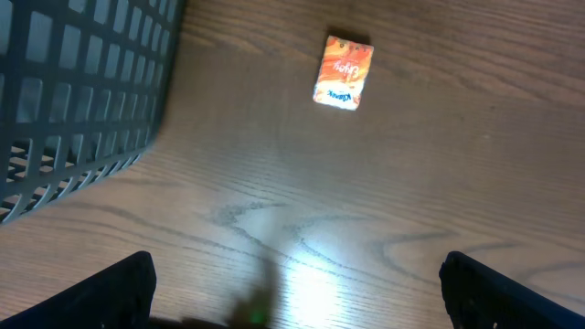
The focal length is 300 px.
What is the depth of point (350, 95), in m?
0.341
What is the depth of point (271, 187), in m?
0.390
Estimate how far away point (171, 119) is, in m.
0.384
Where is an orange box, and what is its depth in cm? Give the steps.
Position in the image: (345, 70)
Opposite edges: (334, 106), (351, 40)
Size in the image = sqrt((351 - 334)^2 + (106 - 40)^2) = 68 px
Physical size: about 7.5 cm
Distance from the camera = focal length * physical size / size in the image = 300 * 7.5 / 68 = 33.1 cm
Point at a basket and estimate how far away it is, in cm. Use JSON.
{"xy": [74, 91], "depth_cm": 19.7}
